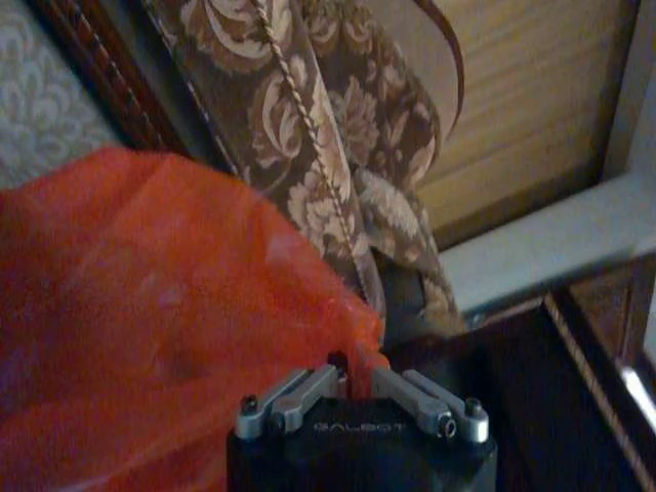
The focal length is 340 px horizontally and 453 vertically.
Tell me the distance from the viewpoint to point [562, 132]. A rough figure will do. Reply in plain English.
Point [562, 132] has a depth from the camera of 277 cm.
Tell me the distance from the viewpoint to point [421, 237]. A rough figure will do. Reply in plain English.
Point [421, 237] has a depth from the camera of 140 cm.
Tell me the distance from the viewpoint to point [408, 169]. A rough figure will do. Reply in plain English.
Point [408, 169] has a depth from the camera of 160 cm.
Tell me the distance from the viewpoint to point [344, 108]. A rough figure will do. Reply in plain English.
Point [344, 108] has a depth from the camera of 129 cm.
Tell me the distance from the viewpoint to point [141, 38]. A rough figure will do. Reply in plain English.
Point [141, 38] has a depth from the camera of 62 cm.
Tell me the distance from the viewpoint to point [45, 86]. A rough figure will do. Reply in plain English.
Point [45, 86] has a depth from the camera of 62 cm.
